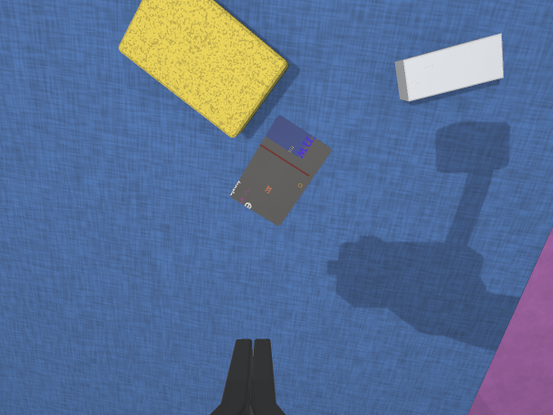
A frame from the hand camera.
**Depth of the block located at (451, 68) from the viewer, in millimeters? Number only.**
236

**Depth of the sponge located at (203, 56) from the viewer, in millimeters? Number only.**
251

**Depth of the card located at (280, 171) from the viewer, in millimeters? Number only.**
305

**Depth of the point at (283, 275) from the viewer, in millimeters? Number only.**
342

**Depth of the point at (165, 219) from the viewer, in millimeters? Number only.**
335

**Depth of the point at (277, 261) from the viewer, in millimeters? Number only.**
337

